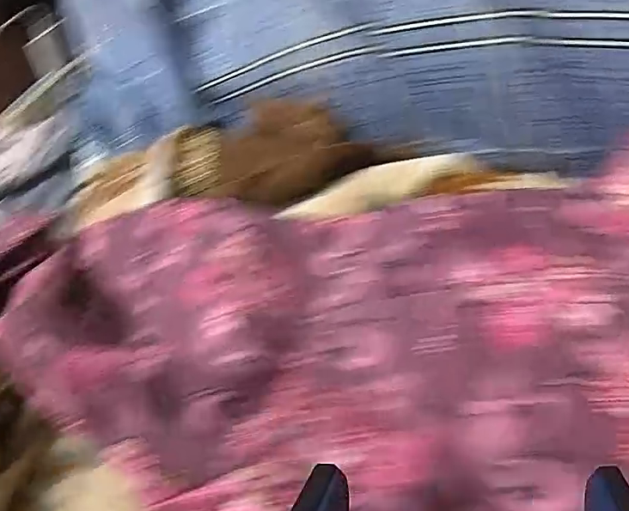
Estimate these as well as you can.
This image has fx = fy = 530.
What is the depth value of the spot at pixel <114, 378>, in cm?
19.8
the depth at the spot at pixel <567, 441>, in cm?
14.5
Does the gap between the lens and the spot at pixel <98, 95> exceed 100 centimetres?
No
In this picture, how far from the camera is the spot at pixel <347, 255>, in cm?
25.5
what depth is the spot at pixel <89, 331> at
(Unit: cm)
23.0
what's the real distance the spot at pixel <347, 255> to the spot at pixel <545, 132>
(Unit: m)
0.133
